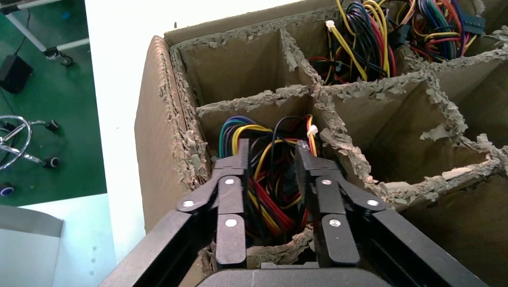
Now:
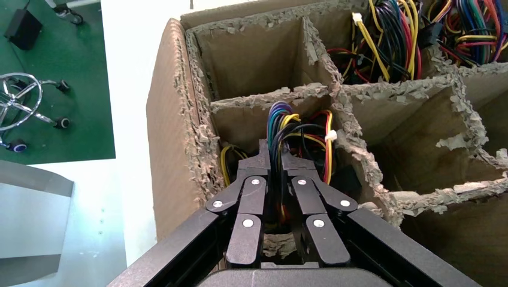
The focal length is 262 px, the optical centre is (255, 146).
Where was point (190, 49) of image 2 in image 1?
[175, 63]
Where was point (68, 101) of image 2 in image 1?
[58, 140]
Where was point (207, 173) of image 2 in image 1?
[196, 176]
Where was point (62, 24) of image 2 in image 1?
[52, 67]
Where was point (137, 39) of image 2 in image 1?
[125, 70]
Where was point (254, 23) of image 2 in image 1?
[235, 37]
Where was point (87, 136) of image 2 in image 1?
[78, 173]
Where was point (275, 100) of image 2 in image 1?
[258, 102]
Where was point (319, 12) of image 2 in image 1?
[295, 24]
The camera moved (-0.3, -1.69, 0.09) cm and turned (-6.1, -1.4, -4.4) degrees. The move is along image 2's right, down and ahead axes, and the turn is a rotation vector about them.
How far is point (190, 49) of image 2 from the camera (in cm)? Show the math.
Same point in image 1: (175, 63)
Lens distortion: small
Without the rotation = (175, 63) rotated by (6.1, 1.4, 4.4) degrees = (187, 26)
Shift in y = 26 - 49 = -23 px
Pixels from centre = 26 - 146 = -120 px
Depth = (focal length × move down - pixels from centre × move ahead) / shift = (262 × (-1.69) - (-120) × 0.09) / (-23) = (-442.78 - (-10.8)) / (-23) = -431.98 / (-23) = 18.8 cm
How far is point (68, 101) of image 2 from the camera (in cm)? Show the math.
Same point in image 1: (58, 140)
Lens distortion: small
Without the rotation = (58, 140) rotated by (6.1, 1.4, 4.4) degrees = (68, 97)
Shift in y = 97 - 101 = -4 px, too small to triangulate
Depth ≈ 134.3 cm
